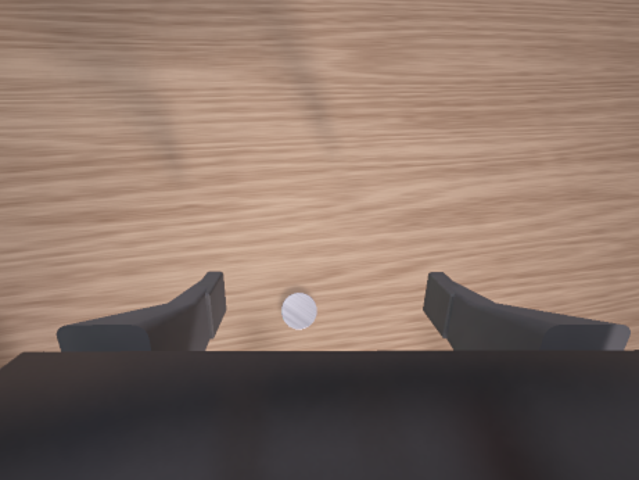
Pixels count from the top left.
the spot at (552, 192) camera depth (cm) ... 19.6
the coin at pixel (298, 311) camera depth (cm) ... 15.0
the spot at (193, 7) camera depth (cm) ... 17.5
the spot at (14, 97) camera depth (cm) ... 14.6
the spot at (28, 249) camera depth (cm) ... 13.4
